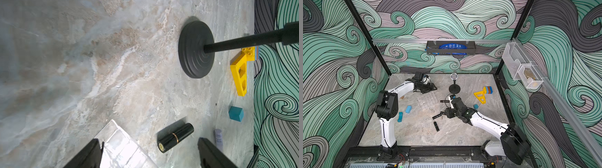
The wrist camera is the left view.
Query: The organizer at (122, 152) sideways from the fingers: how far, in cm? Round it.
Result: 4 cm left
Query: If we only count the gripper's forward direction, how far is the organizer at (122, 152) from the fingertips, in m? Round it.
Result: ~0.04 m
